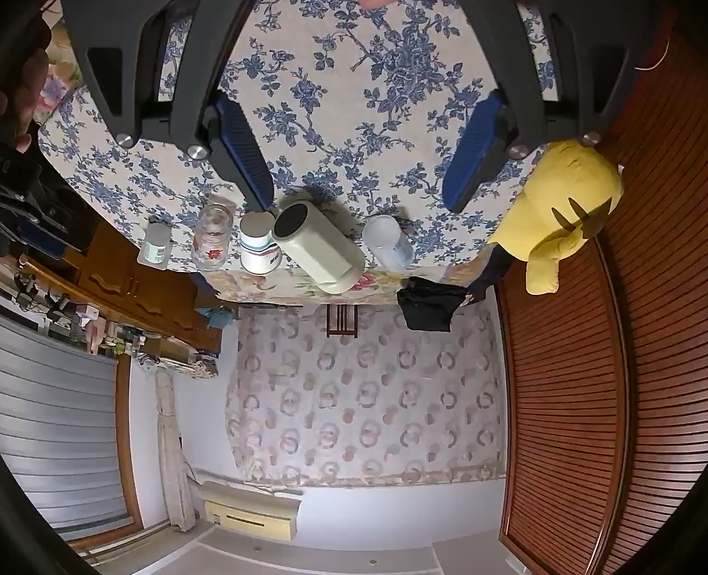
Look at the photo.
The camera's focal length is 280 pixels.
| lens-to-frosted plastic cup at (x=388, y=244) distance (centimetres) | 37.2 |
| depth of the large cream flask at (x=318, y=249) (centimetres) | 34.7 |
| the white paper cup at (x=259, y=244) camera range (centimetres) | 36.0 |
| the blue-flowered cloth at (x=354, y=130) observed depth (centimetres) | 24.6 |
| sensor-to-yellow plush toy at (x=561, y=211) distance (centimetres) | 47.6 |
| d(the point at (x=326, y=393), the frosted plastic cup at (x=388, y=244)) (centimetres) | 192.7 |
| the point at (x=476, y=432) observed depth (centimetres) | 183.4 |
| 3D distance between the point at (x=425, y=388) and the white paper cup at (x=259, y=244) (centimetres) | 198.1 |
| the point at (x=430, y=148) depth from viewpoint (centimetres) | 26.4 |
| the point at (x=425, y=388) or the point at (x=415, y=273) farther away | point at (x=425, y=388) |
